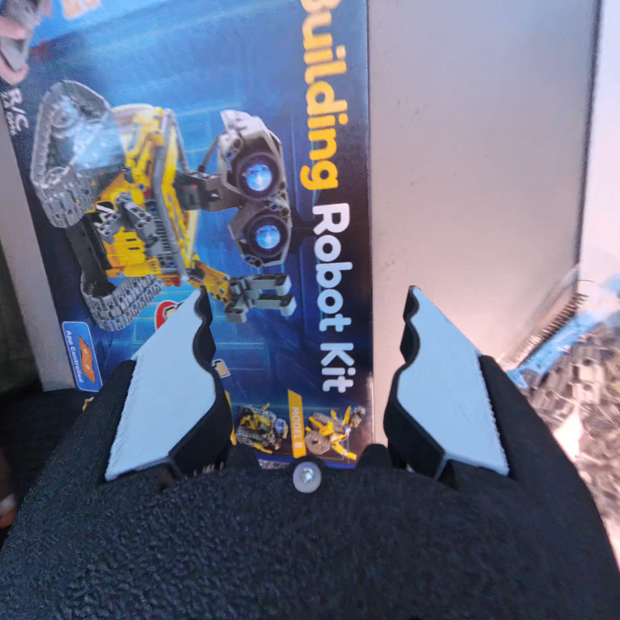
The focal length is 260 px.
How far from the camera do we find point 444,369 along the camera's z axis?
82 mm

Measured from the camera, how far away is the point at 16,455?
307 millimetres

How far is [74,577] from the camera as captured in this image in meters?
0.042

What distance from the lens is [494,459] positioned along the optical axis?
0.193ft

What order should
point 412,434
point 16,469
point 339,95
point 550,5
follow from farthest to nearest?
point 16,469, point 550,5, point 339,95, point 412,434

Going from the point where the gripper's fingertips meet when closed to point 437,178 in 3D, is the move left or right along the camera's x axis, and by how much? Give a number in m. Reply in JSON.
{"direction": "right", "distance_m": 0.084}

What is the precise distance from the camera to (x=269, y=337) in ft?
0.497

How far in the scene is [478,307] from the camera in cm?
18.0

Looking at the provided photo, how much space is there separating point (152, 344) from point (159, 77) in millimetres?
140

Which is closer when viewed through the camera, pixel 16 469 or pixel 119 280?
pixel 119 280

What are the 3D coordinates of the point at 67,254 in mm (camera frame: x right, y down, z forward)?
(-160, -36, 172)

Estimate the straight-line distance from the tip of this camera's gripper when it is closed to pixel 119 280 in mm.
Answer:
121

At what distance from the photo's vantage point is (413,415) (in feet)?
0.222

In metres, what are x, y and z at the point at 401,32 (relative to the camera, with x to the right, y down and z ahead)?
(0.056, -0.171, 0.160)

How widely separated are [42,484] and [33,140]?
0.210 m

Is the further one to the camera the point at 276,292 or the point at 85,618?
the point at 276,292

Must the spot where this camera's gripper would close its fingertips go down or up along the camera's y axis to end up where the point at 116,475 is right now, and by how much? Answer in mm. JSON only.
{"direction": "down", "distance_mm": 50}

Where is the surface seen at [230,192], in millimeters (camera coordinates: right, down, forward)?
(-42, -62, 139)

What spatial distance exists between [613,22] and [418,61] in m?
0.096

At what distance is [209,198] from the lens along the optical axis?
142 millimetres

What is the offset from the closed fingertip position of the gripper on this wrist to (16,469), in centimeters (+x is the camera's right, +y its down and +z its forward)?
(-35.5, 20.7, 16.2)

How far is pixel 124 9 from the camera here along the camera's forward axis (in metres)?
0.131

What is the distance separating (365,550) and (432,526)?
0.013 metres

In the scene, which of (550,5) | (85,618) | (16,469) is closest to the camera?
(85,618)

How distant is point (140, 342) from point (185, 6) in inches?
7.13

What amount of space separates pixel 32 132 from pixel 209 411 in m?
0.216
